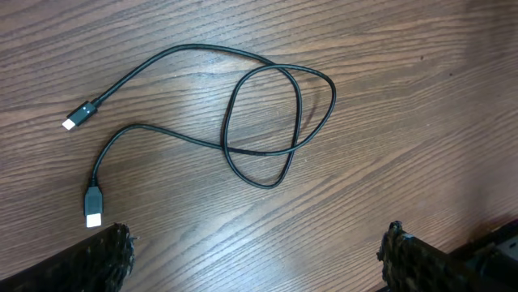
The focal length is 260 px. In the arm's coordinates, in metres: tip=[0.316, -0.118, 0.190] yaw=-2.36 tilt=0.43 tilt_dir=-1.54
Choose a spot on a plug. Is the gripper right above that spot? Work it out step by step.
Plug: at (94, 195)
Spot straight below the gripper: (203, 151)
Error right in the picture ≈ -0.105 m
Error up in the picture ≈ -0.036 m
Picture right, in the arm's axes = (cos(yaw), sin(yaw)) = (cos(-2.36), sin(-2.36)) = (-0.710, -0.704)
Picture up, in the arm's axes = (-sin(yaw), cos(yaw)) = (0.704, -0.710)
Move = error right · picture right + error up · picture up = -0.105 · (-0.710, -0.704) + (-0.036) · (0.704, -0.710) = (0.049, 0.099) m
Goal = tip + move = (0.316, -0.118) + (0.049, 0.099) = (0.365, -0.019) m
Length of the move = √(0.049² + 0.099²) = 0.110 m
Lined up (within 0.02 m)? 0.110 ≥ 0.02, so no
